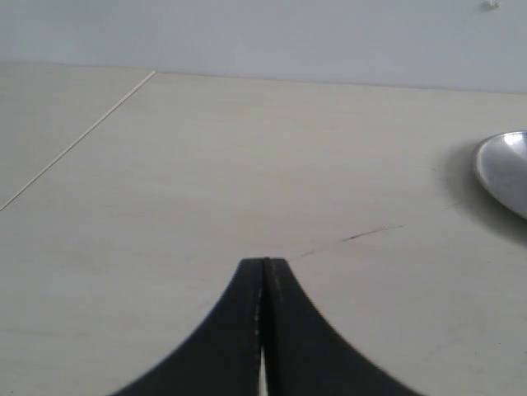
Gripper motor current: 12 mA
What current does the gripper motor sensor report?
The gripper motor current is 12 mA.
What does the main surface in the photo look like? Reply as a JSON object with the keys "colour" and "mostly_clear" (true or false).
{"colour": "beige", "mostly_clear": true}
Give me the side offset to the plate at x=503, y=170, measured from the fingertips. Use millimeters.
About 263 millimetres to the right.
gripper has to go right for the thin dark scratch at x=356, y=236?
yes
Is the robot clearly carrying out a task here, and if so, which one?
No clear task can be made out.
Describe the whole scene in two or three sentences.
A dark, pointed gripper reaches into the bottom of the view over a pale, mostly empty surface marked with a dark scratch. Part of a shiny, silver, rounded object shows at the right edge. A plain, light grey area lies beyond the surface at the top.
